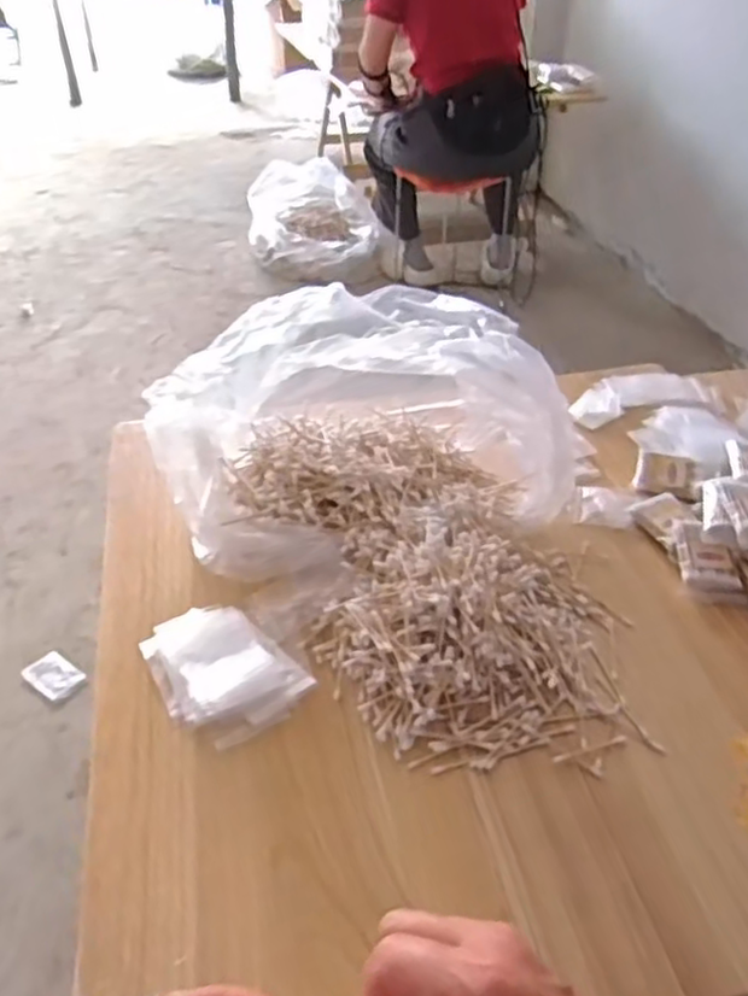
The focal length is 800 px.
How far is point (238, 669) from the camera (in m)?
0.714
